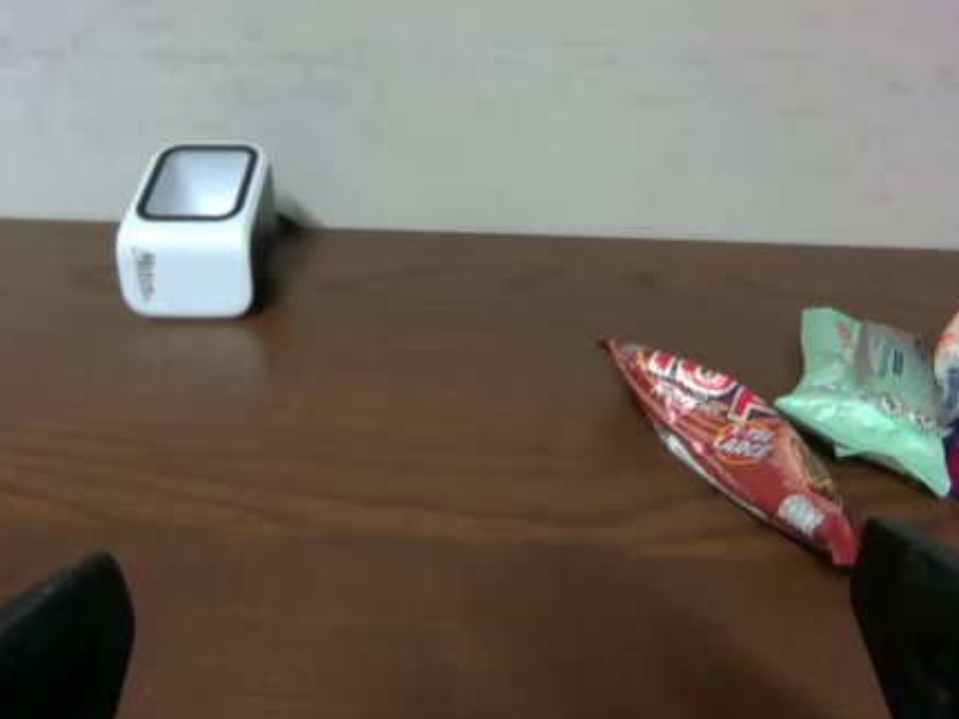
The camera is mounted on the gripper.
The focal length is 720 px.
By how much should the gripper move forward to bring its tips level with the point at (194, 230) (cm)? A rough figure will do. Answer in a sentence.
Counting only the direction the gripper points, the point at (194, 230) is ahead of the jaw tips by 38 centimeters.
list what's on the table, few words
white rounded block-like object, red packet, mint green packet, partly visible colourful packaging
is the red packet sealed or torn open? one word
Sealed
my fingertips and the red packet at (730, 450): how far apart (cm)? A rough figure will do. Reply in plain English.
Distance from the fingertips to the red packet at (730, 450): 28 centimeters.
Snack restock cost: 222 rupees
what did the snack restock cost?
The snack restock cost 222 rupees.
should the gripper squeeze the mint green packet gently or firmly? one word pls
Gently
